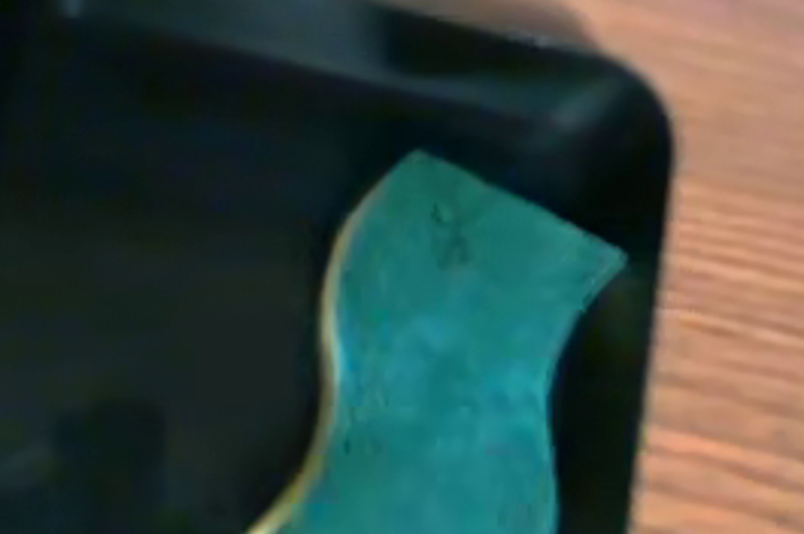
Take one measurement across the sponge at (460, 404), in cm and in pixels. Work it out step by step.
Actual size ≈ 6.5 cm
Opposite edges: (322, 362), (551, 433)
Size in the image = √((551 − 322)² + (433 − 362)²) = 240 px
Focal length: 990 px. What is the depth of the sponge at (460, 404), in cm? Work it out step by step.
Depth = focal length × actual size / size in the image = 990 × 6.5 / 240 = 26.8 cm
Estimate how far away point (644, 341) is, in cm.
26.3
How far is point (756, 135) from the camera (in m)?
0.32
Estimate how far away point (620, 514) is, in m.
0.27
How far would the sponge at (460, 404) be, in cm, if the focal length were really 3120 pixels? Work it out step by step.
Depth = focal length × actual size / size in the image = 3120 × 6.5 / 240 = 84.5 cm
